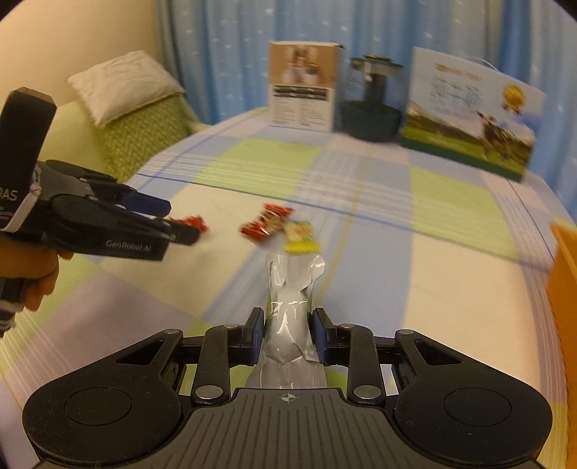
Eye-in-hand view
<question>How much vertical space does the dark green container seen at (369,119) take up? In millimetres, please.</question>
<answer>About 150 millimeters.</answer>
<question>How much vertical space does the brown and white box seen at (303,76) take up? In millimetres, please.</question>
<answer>About 167 millimeters.</answer>
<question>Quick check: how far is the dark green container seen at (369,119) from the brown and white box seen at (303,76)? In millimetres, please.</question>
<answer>About 148 millimeters.</answer>
